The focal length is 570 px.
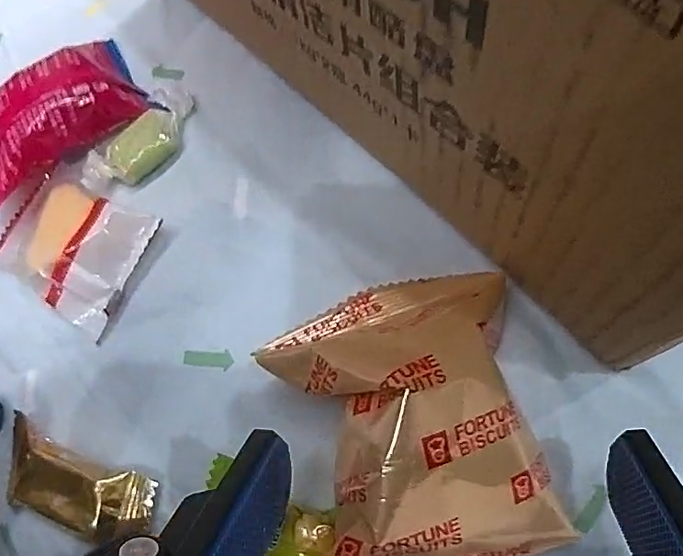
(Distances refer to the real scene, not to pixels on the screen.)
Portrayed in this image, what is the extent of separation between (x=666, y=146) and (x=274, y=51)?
14.0cm

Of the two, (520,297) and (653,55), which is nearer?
(653,55)

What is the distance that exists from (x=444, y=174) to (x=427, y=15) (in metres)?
0.05

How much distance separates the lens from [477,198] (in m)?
0.14

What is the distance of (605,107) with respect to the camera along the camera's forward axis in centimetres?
7.4

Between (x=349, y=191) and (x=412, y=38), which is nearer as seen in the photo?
(x=412, y=38)

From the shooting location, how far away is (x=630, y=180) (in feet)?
0.27

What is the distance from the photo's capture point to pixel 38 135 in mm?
171

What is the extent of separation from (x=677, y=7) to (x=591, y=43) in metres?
0.02

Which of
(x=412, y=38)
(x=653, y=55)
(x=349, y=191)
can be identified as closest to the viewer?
(x=653, y=55)

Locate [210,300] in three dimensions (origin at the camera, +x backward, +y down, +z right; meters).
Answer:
(-0.168, 0.007, -0.040)

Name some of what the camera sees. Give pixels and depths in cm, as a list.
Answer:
- cardboard box (579, 19): 6.5 cm
- fortune biscuit packet (432, 479): 11.0 cm

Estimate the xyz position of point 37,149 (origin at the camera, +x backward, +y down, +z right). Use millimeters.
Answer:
(-173, -43, -108)

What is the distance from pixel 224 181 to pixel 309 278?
4.6 cm

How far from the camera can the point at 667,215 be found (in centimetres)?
7.8

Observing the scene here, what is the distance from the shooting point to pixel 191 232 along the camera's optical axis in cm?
17.7

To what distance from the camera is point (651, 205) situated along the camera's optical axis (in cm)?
8.0

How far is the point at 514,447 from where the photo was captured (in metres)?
0.12
